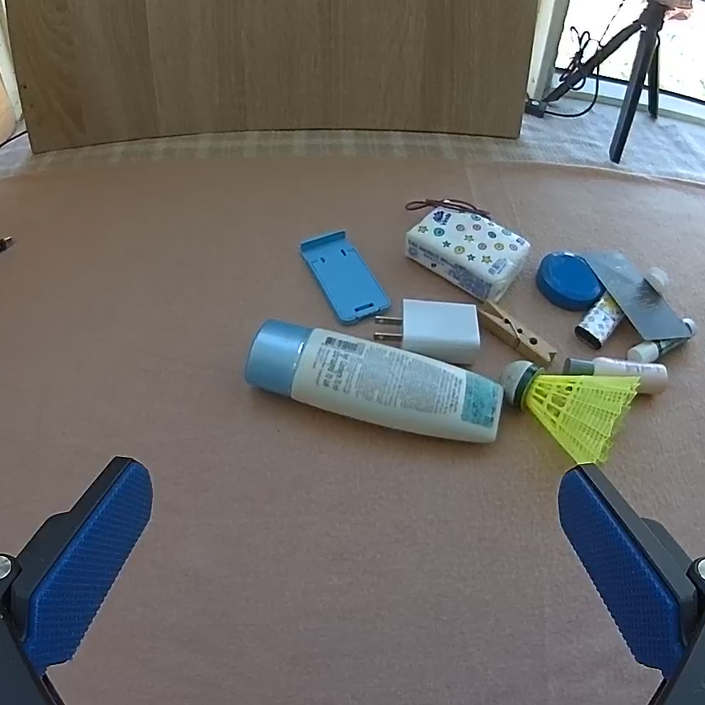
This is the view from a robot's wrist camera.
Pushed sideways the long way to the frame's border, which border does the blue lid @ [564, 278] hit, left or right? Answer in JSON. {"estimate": "left"}
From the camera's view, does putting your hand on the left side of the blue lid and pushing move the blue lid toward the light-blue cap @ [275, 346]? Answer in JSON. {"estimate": "no"}
